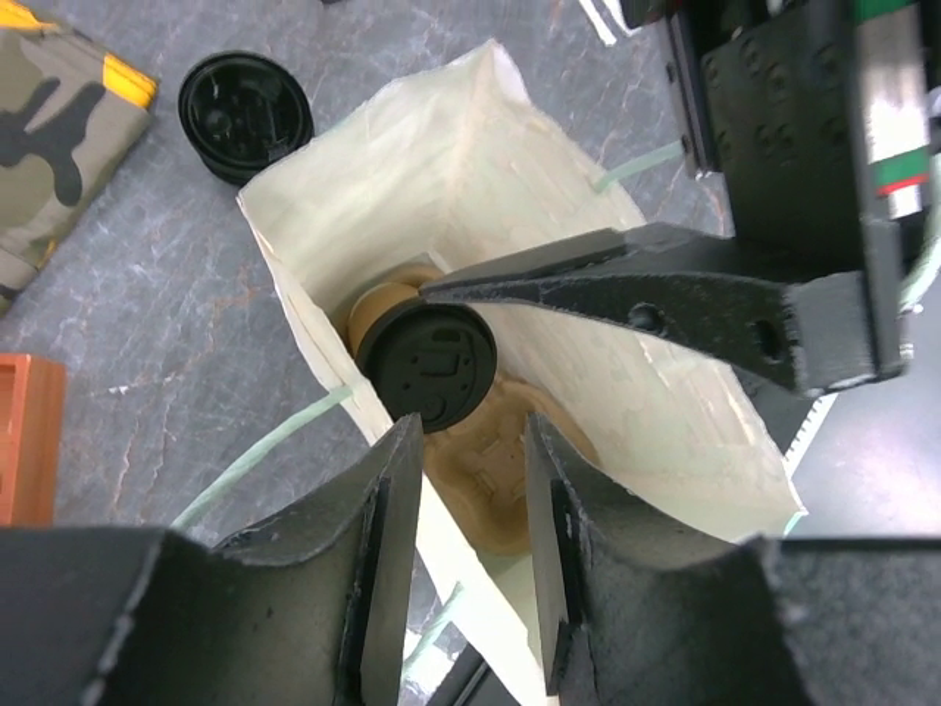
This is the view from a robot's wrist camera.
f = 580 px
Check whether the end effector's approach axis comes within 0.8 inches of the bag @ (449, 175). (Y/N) N.
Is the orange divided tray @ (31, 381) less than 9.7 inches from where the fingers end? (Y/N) N.
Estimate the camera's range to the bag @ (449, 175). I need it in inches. 11.8 inches.
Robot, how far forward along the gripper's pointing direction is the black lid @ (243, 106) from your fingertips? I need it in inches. 13.2 inches.
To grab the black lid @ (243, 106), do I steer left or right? Left.
